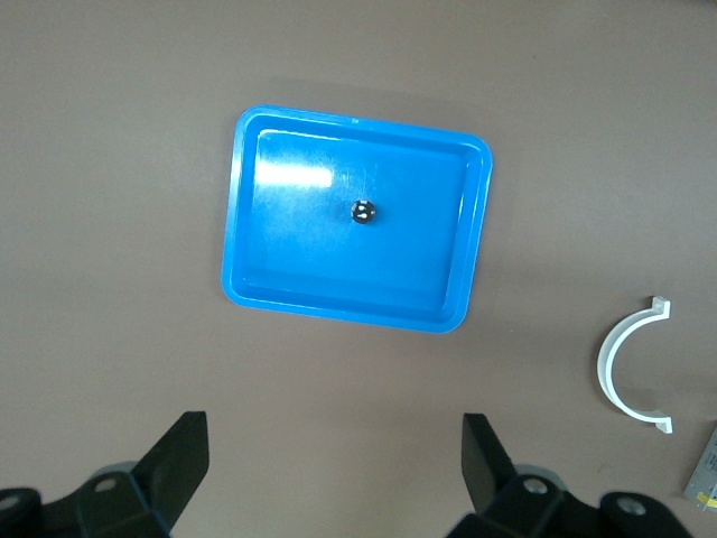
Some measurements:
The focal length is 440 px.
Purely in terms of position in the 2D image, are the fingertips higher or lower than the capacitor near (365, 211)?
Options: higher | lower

lower

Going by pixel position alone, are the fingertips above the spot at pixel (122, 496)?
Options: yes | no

yes

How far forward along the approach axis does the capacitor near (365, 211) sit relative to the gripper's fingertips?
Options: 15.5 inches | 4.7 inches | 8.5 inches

15.5 inches

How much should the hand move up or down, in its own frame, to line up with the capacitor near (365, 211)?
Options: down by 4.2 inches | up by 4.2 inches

up by 4.2 inches

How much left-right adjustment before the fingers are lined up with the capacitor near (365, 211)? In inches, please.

Right by 0.6 inches

